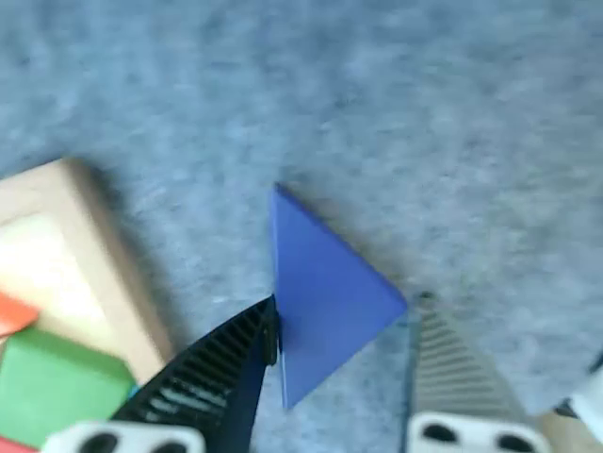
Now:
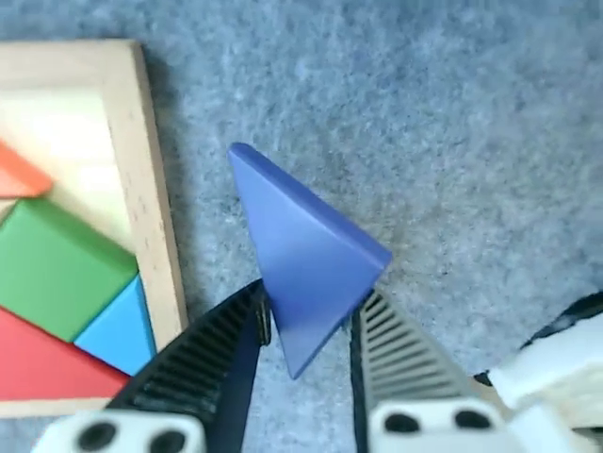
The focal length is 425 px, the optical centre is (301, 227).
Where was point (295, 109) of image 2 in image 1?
[242, 172]
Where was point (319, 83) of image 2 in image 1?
[258, 137]
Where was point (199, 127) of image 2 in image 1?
[151, 219]
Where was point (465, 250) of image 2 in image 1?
[482, 269]
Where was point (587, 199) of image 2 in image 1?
out of view
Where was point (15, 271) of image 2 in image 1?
[25, 403]
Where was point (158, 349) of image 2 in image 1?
hidden
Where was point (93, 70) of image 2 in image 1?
[35, 196]
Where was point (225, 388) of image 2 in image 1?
on the gripper
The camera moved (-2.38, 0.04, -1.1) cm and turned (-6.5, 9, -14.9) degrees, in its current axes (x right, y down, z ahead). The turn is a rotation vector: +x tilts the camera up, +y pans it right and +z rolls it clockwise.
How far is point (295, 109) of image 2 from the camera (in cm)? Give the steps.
Match in image 1: (242, 172)
Lens distortion: small
With the camera's turn undone = (242, 172) rotated by (6.5, -9, 14.9) degrees = (194, 97)
Disparity in x = 194 − 295 = -101 px
Pixels from centre = 194 − 301 = -107 px
Depth = (focal length × move right − pixels from centre × move ahead) / disparity = (425 × (-2.38) − (-107) × (-1.1)) / (-101) = (-1011.5 − 117.7) / (-101) = -1129.2 / (-101) = 11.2 cm
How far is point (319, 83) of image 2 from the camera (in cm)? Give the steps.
Match in image 1: (258, 137)
Lens distortion: small
With the camera's turn undone = (258, 137) rotated by (6.5, -9, 14.9) degrees = (220, 65)
Disparity in x = 220 − 319 = -99 px
Pixels from centre = 220 − 301 = -81 px
Depth = (focal length × move right − pixels from centre × move ahead) / disparity = (425 × (-2.38) − (-81) × (-1.1)) / (-99) = (-1011.5 − 89.1) / (-99) = -1100.6 / (-99) = 11.1 cm
